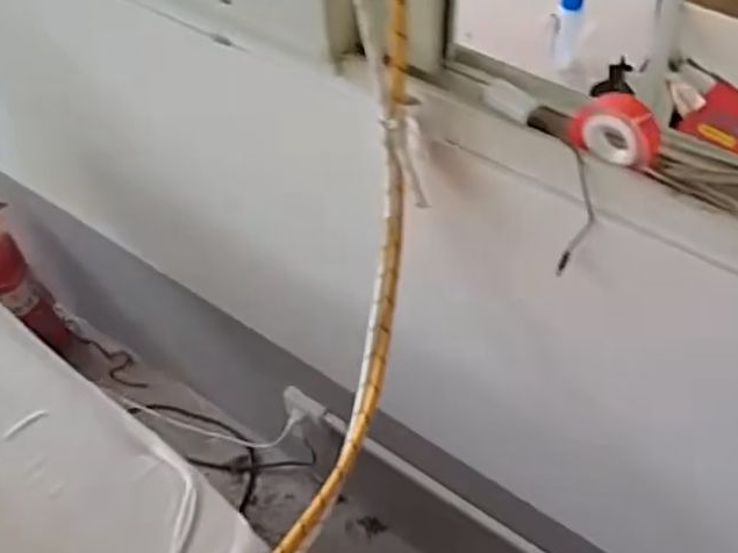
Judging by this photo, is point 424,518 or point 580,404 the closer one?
point 580,404

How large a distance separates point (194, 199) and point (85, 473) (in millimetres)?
723

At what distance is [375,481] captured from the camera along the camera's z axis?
1.649 metres

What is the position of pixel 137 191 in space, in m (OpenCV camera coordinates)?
(-0.424, -0.157, 1.406)

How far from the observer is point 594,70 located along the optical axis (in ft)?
4.557

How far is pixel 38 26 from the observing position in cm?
127.2

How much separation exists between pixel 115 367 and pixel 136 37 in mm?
951

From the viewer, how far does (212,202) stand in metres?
1.455

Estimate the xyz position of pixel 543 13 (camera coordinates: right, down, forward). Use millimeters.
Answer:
(359, -542, 1525)

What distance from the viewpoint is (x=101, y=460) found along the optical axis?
2.685 ft

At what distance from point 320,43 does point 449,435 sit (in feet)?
2.037

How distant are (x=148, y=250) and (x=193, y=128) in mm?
252

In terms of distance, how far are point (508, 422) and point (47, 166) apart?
38.81 inches

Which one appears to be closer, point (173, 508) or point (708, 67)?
point (173, 508)

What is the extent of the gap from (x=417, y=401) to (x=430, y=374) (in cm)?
7.3

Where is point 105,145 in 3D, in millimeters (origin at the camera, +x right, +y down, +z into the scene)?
(-469, -233, 1367)

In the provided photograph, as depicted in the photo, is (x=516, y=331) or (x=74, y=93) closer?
(x=516, y=331)

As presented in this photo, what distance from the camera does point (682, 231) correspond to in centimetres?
61.8

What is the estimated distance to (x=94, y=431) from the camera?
83.5 cm

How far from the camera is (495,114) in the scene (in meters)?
0.656

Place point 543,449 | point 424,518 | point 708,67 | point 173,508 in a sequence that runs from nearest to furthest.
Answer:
point 173,508, point 543,449, point 708,67, point 424,518

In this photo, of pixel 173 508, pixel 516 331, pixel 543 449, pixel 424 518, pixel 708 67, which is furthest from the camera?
pixel 424 518

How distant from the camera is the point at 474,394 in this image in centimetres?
102.2
